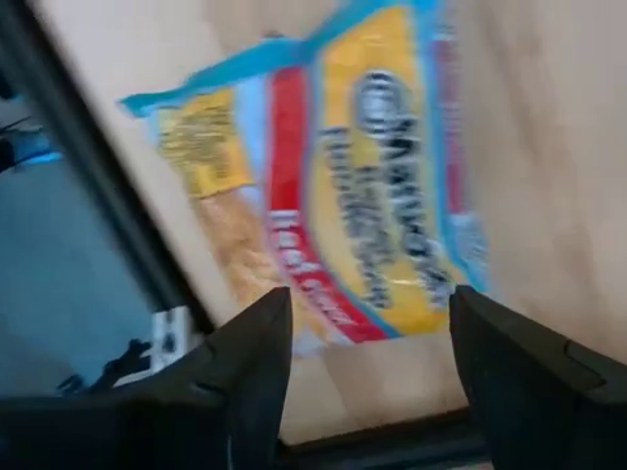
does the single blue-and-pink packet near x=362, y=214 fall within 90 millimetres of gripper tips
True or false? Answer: True.
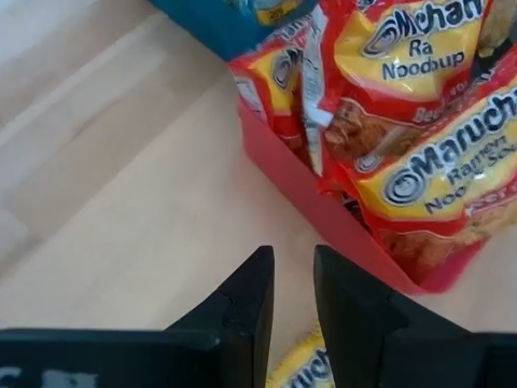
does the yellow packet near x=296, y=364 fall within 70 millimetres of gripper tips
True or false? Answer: False.
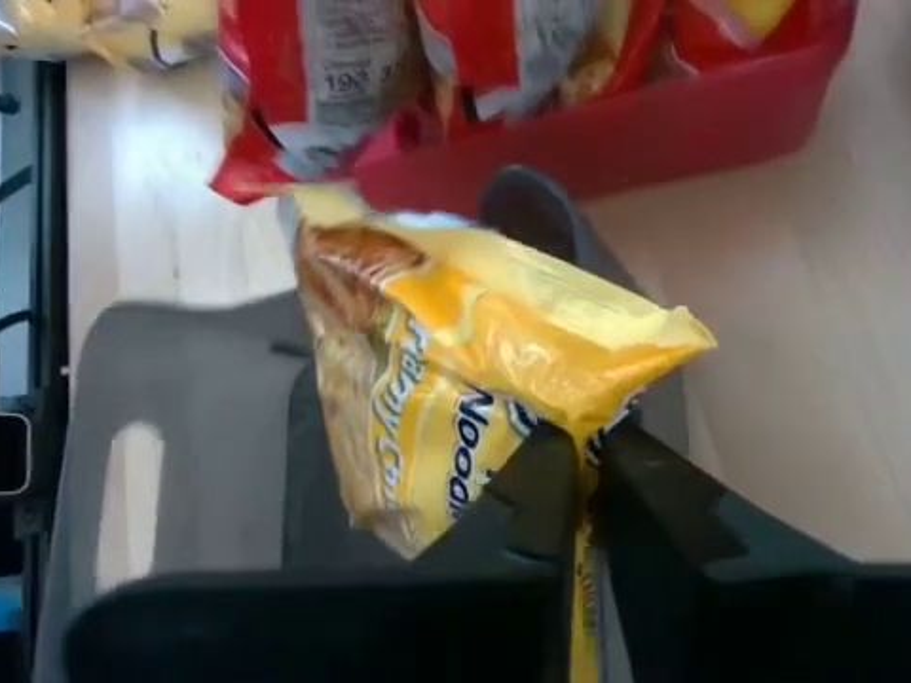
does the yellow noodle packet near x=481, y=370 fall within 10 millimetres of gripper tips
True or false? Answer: False.
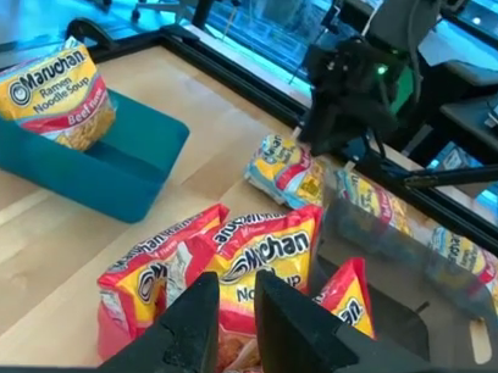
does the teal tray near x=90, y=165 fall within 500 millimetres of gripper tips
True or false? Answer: True.
